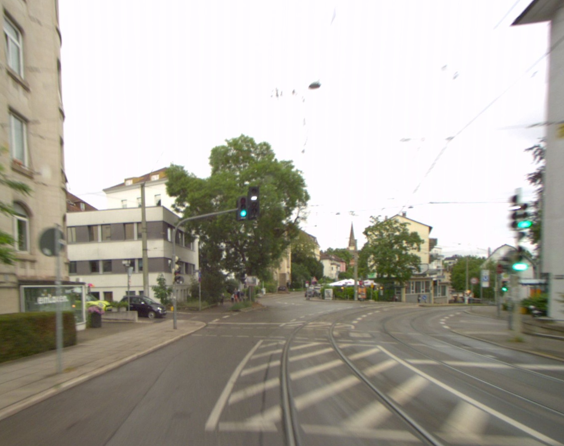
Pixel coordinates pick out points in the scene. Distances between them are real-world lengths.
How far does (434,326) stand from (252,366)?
15.1 m

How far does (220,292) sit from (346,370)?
3346cm

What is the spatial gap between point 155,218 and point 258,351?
2714 cm

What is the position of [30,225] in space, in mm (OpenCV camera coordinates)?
(-10763, -96, 14765)

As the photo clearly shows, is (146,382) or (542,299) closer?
(146,382)

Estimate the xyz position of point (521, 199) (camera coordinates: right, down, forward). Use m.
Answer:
(7.63, -0.55, 14.73)

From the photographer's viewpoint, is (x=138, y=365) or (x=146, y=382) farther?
(x=138, y=365)

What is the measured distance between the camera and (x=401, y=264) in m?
75.5

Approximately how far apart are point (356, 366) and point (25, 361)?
8.03m

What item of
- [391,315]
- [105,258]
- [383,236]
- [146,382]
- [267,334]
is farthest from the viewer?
[383,236]

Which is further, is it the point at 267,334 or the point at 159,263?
the point at 159,263

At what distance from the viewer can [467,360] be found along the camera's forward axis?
997 centimetres

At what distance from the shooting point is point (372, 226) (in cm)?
6868

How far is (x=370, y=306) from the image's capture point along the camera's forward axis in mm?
36558

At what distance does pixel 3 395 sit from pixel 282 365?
5.62 metres

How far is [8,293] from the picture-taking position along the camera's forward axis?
10.9 m

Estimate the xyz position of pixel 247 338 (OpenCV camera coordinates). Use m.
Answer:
(-1.25, 4.16, 13.32)

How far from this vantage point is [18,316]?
10.1 metres

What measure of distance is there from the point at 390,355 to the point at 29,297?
14.4 meters

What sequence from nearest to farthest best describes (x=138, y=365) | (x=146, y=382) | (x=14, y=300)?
1. (x=146, y=382)
2. (x=138, y=365)
3. (x=14, y=300)

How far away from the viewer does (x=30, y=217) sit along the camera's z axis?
48.5ft

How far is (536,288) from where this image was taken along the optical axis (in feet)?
133

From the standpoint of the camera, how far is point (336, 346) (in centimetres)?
1171
